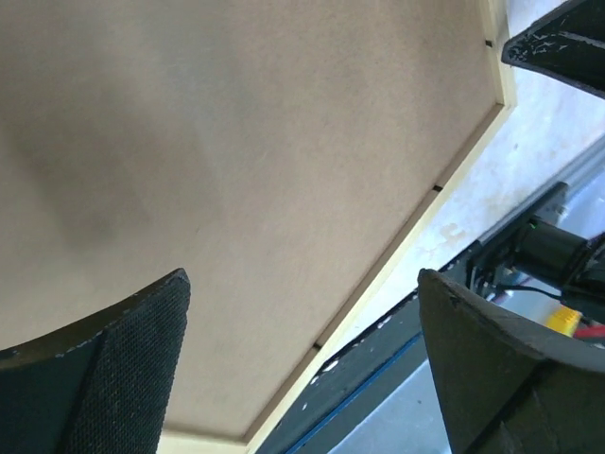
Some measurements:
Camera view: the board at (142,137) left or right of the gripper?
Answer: Left
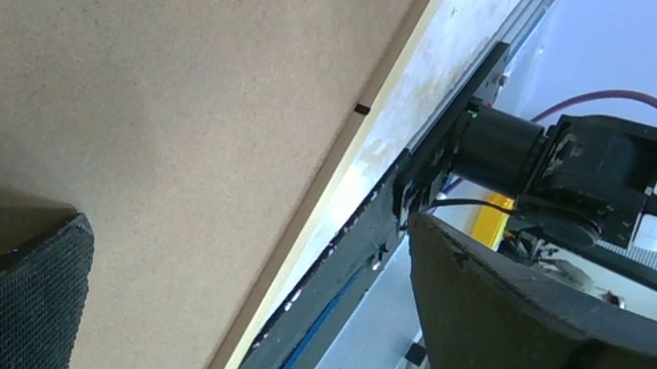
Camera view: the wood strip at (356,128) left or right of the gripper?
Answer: Right
